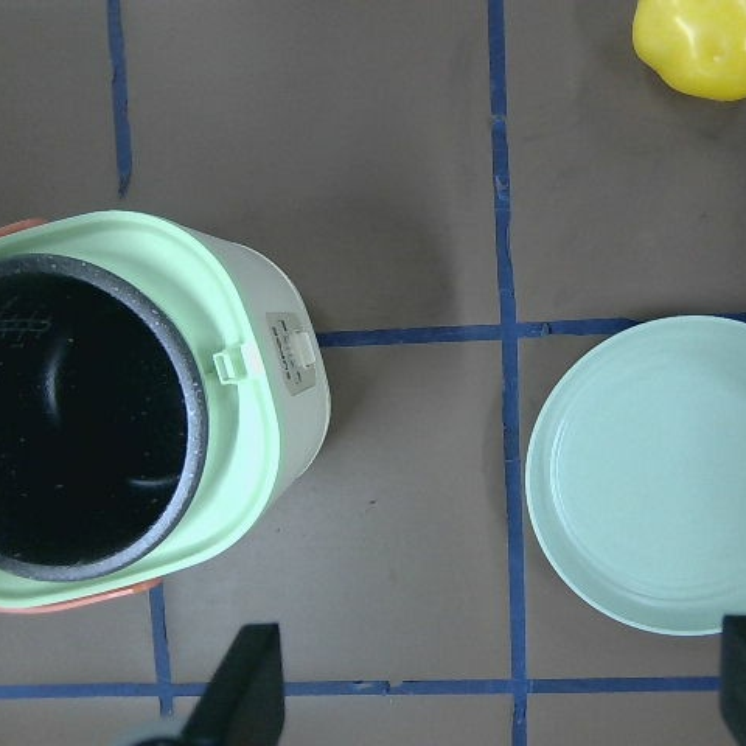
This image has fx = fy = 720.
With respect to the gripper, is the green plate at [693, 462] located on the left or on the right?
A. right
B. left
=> A. right
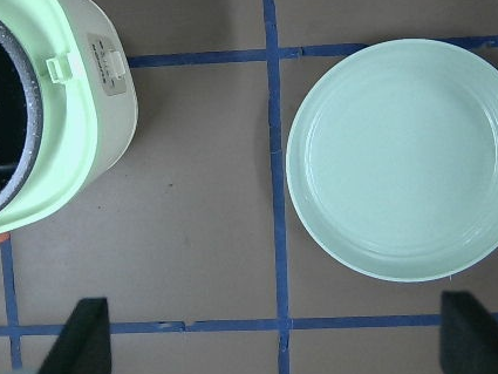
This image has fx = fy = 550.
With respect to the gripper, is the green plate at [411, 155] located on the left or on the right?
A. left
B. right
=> B. right
